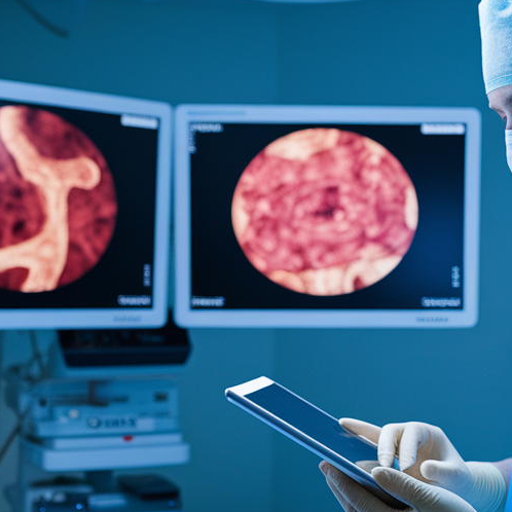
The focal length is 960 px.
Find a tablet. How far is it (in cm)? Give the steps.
Location: (311, 430)
Edge pixels: (242, 382), (407, 507)
Apparent size = √((407 - 242)² + (507 - 382)²) = 207 px
Physical size ≈ 21.6 cm
Depth = focal length × physical size / apparent size = 960 × 21.6 / 207 = 100.2 cm
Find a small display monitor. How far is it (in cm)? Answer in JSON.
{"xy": [10, 205], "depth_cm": 156.5}
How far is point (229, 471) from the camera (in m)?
2.301
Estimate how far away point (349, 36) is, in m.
2.178
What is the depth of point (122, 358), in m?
1.646
